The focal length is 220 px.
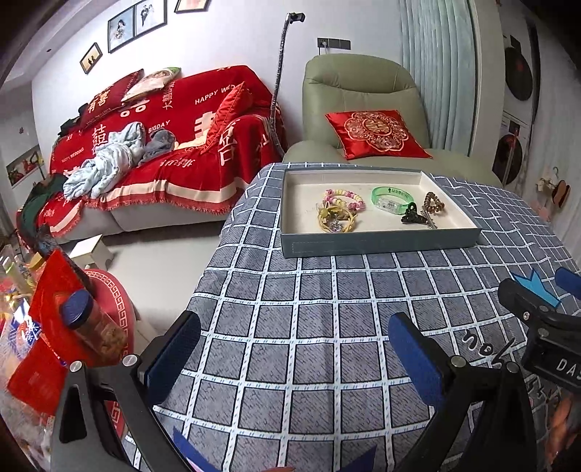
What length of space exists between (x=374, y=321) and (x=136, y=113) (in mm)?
1892

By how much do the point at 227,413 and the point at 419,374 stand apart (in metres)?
0.145

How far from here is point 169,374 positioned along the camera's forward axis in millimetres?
70

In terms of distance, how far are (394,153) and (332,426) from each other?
0.966 metres

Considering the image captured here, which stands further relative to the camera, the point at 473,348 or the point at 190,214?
the point at 190,214

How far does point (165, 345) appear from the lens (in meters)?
0.075

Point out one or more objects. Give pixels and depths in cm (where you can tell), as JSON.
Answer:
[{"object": "brown coil tie", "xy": [434, 203]}, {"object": "green armchair", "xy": [359, 94], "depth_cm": 101.8}, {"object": "green bangle", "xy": [391, 195]}, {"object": "tablecloth", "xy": [326, 326], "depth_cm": 19.3}, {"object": "red-covered sofa", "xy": [175, 170], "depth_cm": 89.9}, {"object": "jar", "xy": [90, 330]}]

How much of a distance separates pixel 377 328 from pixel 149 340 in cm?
55.1

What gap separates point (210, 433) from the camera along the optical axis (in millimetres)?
120

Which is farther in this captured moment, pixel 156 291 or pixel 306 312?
pixel 156 291

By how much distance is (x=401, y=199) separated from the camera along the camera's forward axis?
0.357m

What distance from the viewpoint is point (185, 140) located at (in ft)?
4.066

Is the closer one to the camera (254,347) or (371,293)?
(254,347)

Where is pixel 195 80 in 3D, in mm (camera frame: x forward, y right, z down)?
(1102, -665, -1151)

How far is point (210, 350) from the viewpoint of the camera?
0.586 feet

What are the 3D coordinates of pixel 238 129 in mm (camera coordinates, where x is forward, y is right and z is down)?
(776, -216, -468)

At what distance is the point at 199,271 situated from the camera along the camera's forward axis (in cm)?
103.3

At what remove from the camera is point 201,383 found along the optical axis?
6.09 inches
